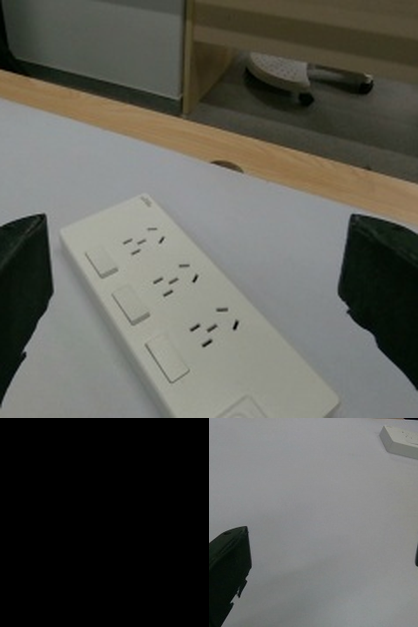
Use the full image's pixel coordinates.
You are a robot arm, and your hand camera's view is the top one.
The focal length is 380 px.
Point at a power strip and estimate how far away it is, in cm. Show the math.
Position in the image: (185, 309)
Opposite edges: (143, 370), (234, 285)
Size in the image = √((234 − 143)² + (370 − 285)²) = 125 px
True size ≈ 8.4 cm
Depth = focal length × true size ÷ size in the image = 380 × 8.4 ÷ 125 = 25.5 cm
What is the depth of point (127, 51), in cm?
160.5
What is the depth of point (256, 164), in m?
0.443
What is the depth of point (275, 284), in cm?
29.6
